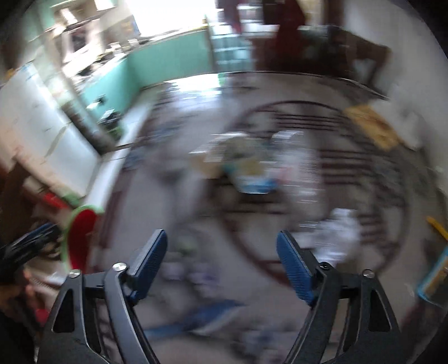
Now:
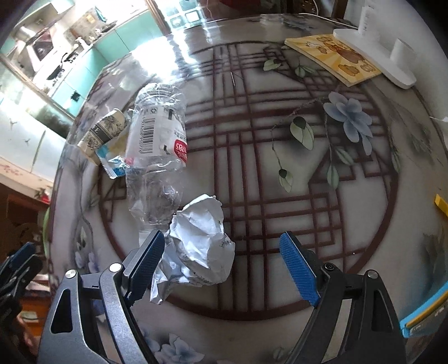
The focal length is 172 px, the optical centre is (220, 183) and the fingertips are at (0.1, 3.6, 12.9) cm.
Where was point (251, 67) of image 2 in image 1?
[318, 128]
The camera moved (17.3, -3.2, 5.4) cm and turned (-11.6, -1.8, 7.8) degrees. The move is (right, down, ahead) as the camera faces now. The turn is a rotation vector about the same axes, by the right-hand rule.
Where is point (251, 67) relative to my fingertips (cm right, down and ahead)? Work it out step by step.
Match in image 1: (318, 128)
Lens distortion: too large to triangulate
Depth by eye ≈ 21.8 cm
Right of the camera ≈ 4.7 cm
Down from the camera ≈ -18.0 cm
From the fingertips = (right, down, depth) - fingertips = (4.7, -18.0, 21.8) - (0.1, 3.6, 12.9) = (4.6, -21.6, 8.9) cm
If I closed now, would that point be between the fingertips? no
